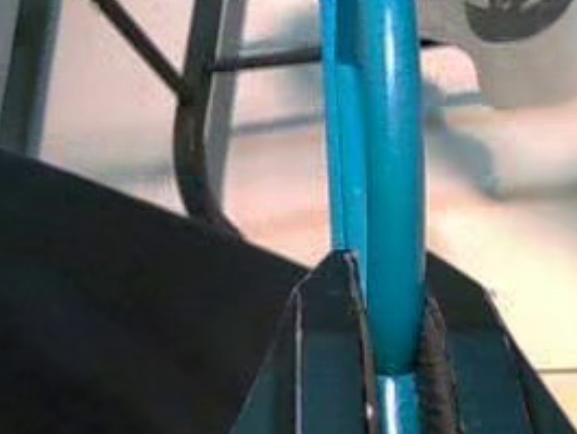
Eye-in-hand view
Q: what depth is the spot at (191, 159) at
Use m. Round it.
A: 0.92 meters
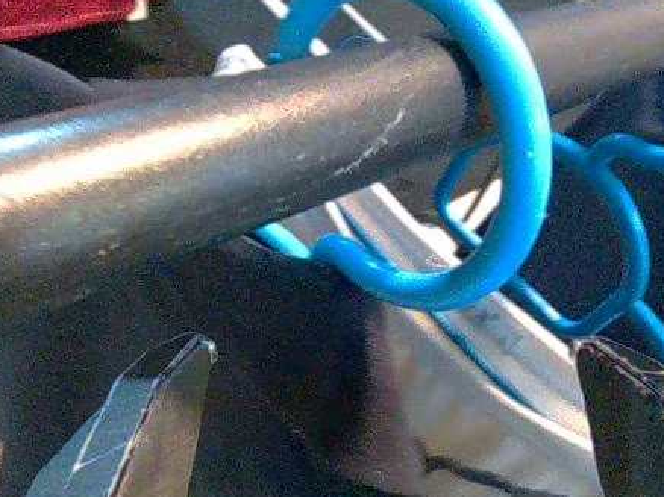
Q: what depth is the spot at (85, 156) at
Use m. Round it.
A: 0.08 meters
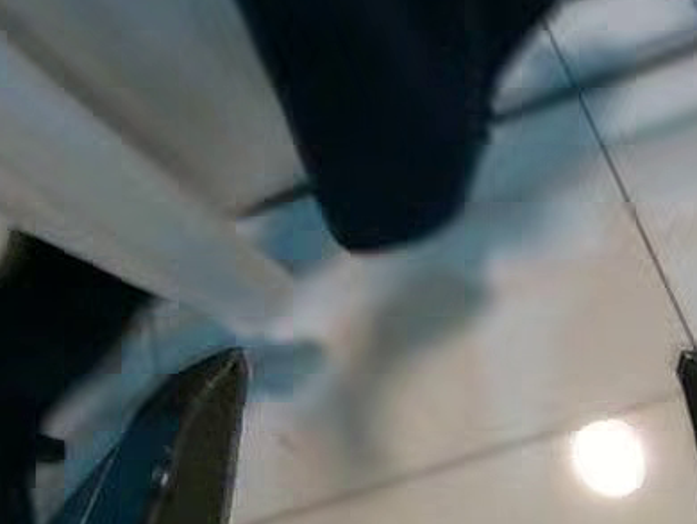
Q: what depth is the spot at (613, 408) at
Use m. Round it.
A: 0.67 meters
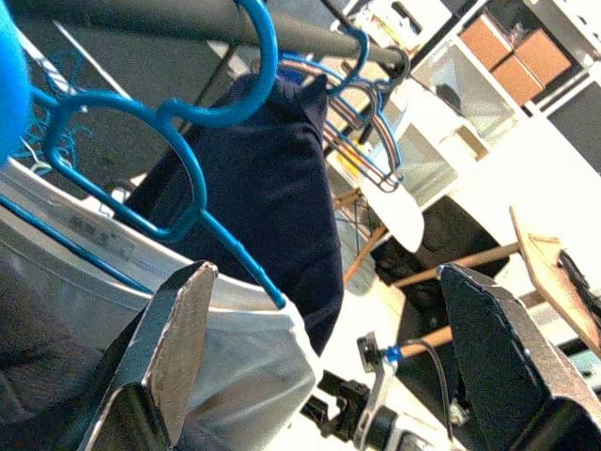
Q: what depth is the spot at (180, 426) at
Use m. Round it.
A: 0.08 meters
